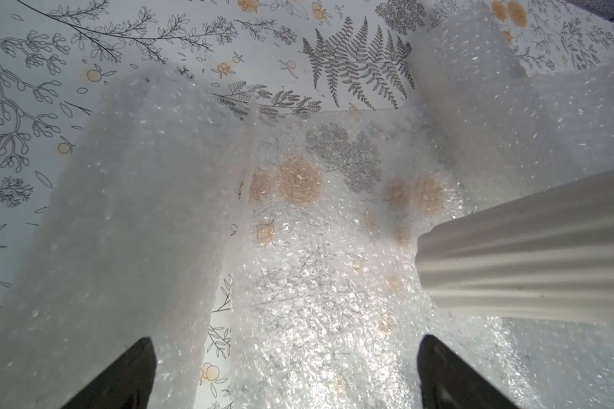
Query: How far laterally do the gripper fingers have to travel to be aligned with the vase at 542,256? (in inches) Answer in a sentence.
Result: The horizontal offset in the image from the tool tip to the vase at 542,256 is 4.8 inches right.
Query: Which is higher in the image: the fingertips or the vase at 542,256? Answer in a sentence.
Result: In the image, the vase at 542,256 appears higher than the fingertips.
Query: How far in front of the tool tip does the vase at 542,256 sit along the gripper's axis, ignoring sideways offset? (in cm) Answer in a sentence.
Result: Measured along the approach axis, the fingertips are short of the vase at 542,256 by 3.9 centimeters.
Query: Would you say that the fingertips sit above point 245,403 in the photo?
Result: Yes.
